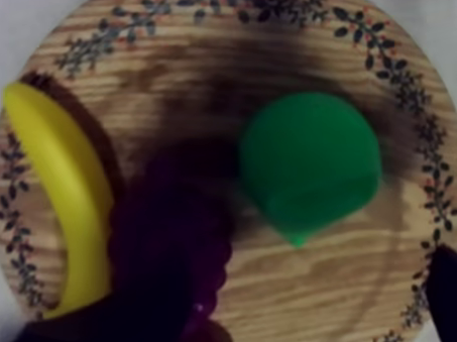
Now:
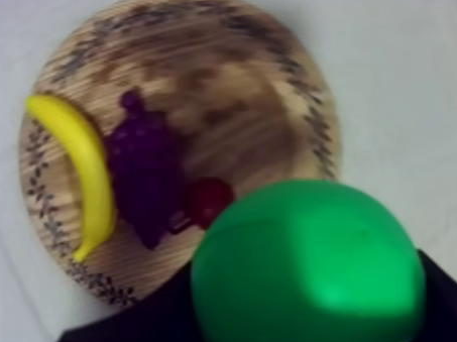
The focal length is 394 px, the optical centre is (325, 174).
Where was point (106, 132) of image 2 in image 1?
[124, 171]
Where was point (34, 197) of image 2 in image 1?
[3, 222]
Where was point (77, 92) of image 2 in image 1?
[92, 93]
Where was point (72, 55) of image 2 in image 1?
[99, 29]
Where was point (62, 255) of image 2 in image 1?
[30, 304]
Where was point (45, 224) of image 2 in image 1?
[14, 262]
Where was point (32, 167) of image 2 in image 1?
[6, 183]
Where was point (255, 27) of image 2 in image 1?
[414, 89]
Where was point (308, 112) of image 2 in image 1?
[430, 237]
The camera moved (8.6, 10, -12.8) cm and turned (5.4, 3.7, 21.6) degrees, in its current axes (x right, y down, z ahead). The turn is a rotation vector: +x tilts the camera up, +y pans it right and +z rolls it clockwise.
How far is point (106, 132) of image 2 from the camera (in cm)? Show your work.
In image 1: (124, 171)
Lens distortion: too large to triangulate
Depth: about 32.1 cm
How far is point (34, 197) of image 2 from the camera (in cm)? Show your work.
In image 1: (3, 222)
Lens distortion: too large to triangulate
Depth: about 29.2 cm
